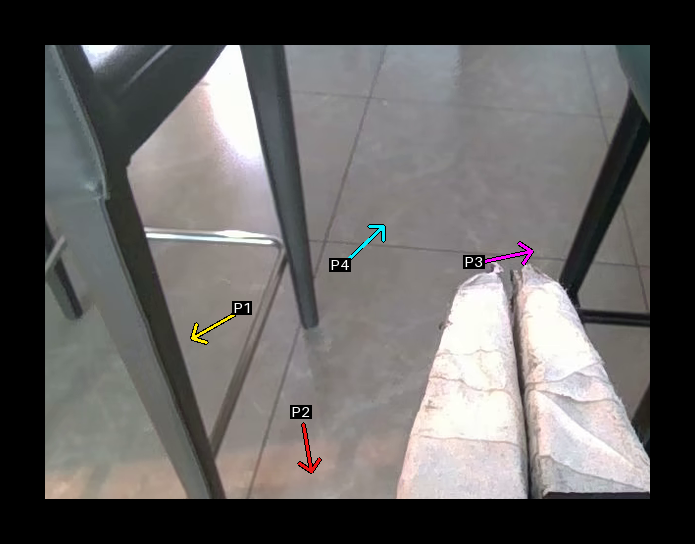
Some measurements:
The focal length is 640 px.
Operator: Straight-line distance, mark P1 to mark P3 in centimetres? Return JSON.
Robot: {"answer_cm": 63.5}
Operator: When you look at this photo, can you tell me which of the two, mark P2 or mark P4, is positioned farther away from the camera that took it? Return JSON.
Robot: {"answer": "mark P4"}
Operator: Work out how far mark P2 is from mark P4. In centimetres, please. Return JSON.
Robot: {"answer_cm": 56.2}
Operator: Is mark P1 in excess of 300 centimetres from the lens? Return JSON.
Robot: {"answer": false}
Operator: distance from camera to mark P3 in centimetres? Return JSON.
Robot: {"answer_cm": 120.8}
